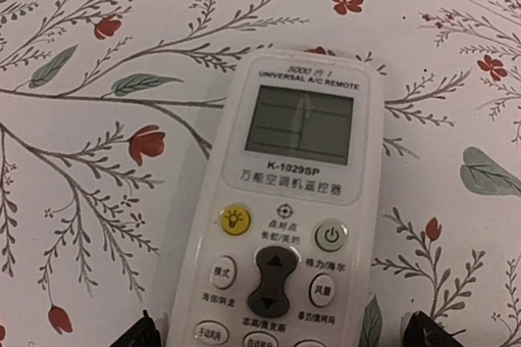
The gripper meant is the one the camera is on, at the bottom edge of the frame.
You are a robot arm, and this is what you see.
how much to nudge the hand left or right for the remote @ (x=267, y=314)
About 0.004 metres to the left.
